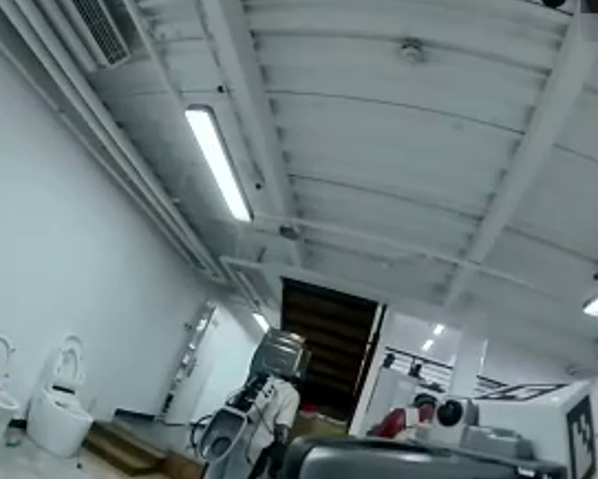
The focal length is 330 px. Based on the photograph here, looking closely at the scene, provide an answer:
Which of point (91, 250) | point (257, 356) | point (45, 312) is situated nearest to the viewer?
point (45, 312)

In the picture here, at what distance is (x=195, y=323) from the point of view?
4.868 meters

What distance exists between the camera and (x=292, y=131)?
2.516 meters

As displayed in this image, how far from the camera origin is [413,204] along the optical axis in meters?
2.644

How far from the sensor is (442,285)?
3.392 m

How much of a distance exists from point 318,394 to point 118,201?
3.714 m

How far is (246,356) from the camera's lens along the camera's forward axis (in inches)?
204.82

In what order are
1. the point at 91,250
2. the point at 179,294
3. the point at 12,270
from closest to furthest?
1. the point at 12,270
2. the point at 91,250
3. the point at 179,294

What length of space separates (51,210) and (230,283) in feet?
8.811

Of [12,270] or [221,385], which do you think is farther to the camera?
[221,385]

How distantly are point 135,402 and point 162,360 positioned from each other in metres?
0.698

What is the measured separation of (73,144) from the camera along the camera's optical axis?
2655mm

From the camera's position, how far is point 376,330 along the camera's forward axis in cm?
430.0

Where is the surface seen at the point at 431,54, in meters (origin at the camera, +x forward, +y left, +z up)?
(1.678, -0.668, 0.997)

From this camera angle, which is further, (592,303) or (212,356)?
(212,356)

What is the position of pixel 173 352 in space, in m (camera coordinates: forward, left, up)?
(4.490, 1.864, -1.574)

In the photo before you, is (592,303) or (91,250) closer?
(592,303)

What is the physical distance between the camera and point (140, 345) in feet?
12.419

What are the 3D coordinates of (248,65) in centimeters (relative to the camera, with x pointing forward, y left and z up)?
(202.4, 29.8, 106.8)

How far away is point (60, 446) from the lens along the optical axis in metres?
2.136

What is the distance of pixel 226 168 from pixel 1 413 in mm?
2374

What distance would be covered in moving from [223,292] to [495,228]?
4.043 meters

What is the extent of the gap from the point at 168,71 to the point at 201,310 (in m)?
3.537
